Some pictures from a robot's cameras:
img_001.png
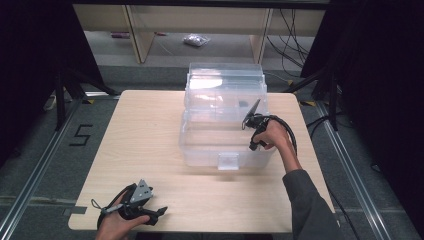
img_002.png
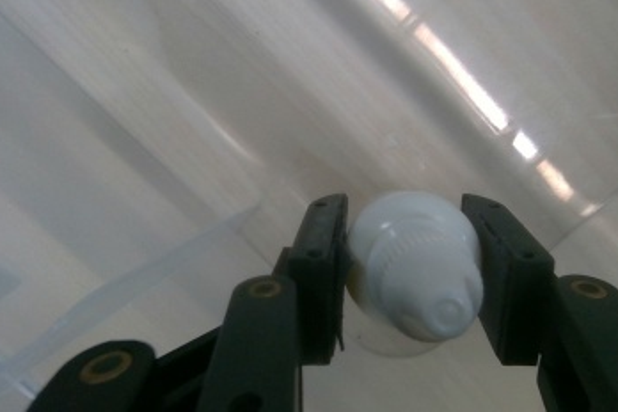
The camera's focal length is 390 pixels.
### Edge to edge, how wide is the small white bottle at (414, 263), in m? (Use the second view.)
0.027

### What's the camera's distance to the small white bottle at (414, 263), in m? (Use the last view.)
0.072

